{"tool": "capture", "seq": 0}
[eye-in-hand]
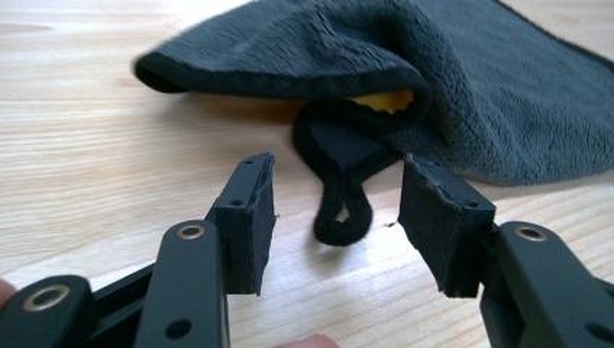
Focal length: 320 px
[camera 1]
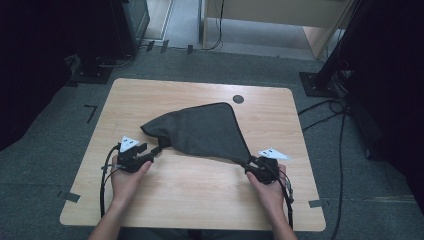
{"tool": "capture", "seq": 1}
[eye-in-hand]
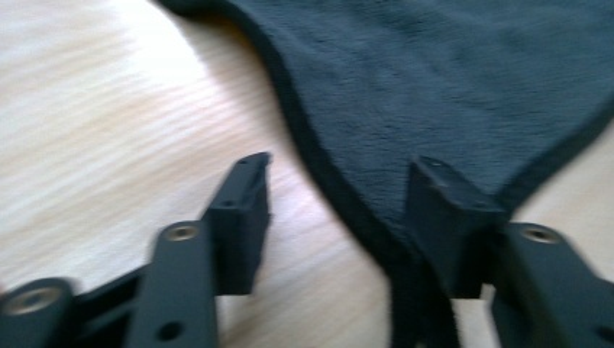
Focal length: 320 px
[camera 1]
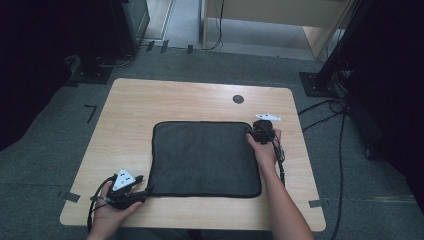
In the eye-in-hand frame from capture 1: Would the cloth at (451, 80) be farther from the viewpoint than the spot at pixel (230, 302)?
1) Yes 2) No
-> 1
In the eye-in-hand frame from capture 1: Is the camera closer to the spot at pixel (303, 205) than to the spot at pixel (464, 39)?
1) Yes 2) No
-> 1
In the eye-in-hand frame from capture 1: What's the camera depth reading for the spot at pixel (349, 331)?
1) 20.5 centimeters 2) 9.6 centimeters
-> 2
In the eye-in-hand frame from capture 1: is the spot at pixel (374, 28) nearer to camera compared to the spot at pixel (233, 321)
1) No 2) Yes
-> 1
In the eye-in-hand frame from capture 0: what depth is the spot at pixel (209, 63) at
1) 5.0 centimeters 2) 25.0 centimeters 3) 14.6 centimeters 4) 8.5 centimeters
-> 3
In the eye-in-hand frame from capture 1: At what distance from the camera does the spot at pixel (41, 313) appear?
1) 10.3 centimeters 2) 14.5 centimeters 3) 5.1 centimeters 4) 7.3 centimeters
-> 3
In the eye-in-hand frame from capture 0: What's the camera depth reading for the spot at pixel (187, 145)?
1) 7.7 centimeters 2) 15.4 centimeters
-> 2
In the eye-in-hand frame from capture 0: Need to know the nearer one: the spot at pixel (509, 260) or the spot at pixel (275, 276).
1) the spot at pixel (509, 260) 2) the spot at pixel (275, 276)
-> 1
